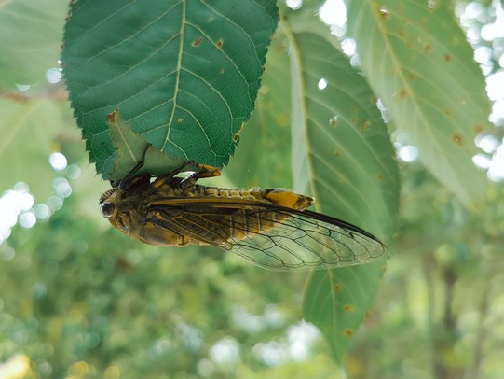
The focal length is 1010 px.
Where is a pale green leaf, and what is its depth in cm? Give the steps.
Pixel: (340, 171)
Endpoints: (312, 17), (343, 353)
Size in pixels = sqrt((343 - 312)**2 + (353 - 17)**2) = 337 px
Actual size ~ 8.5 cm
Depth = focal length * actual size / size in pixels = 1010 * 8.5 / 337 = 25.5 cm
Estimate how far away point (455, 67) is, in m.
0.259
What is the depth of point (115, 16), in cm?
18.8
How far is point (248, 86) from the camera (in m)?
0.192
